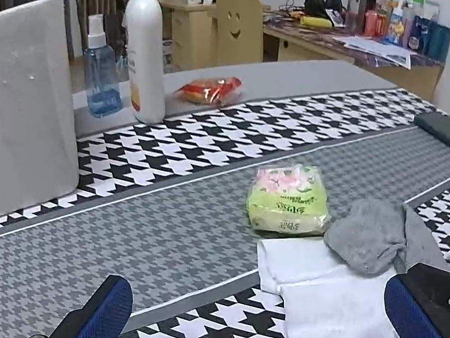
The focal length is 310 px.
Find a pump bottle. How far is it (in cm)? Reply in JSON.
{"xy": [146, 41], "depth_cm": 27.6}
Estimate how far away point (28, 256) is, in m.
0.175
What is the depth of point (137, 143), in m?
0.302
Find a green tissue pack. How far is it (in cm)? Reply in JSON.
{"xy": [288, 200], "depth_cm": 22.8}
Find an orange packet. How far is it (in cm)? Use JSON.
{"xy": [211, 90], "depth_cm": 37.3}
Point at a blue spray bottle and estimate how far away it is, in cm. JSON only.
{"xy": [101, 75], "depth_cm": 32.2}
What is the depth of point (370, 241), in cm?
19.3
